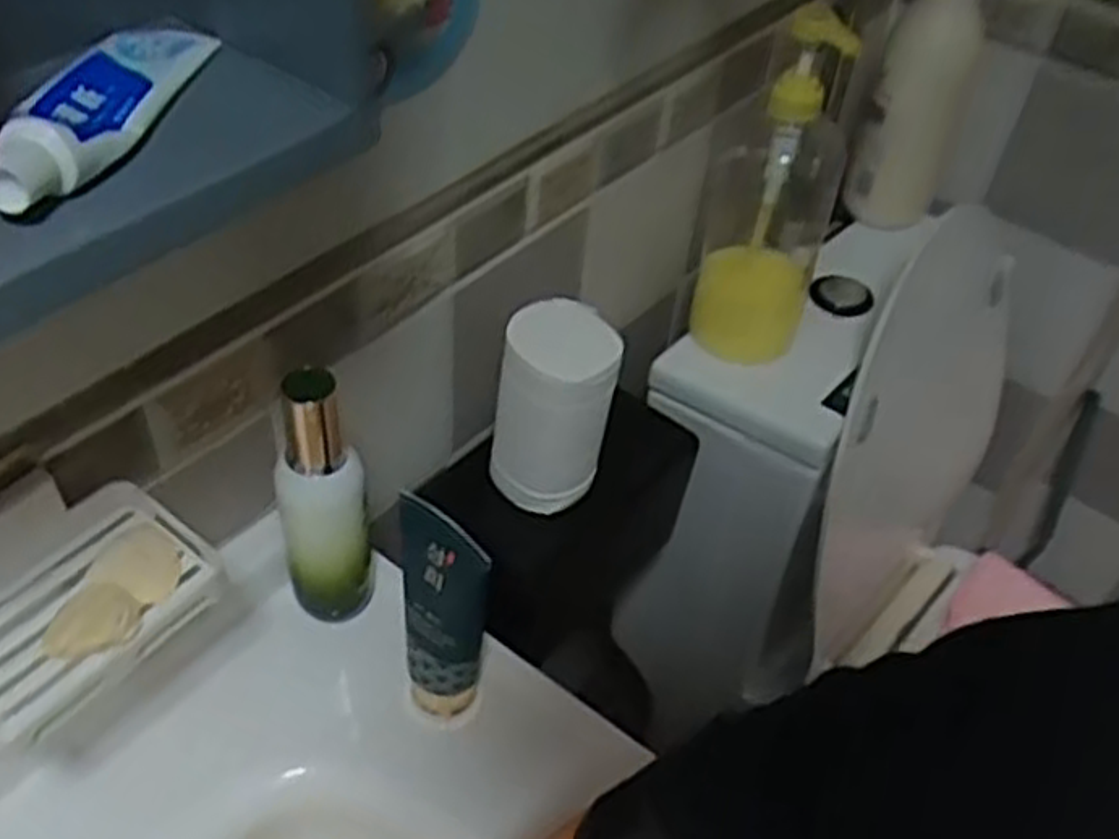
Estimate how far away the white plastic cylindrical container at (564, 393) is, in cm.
73.0
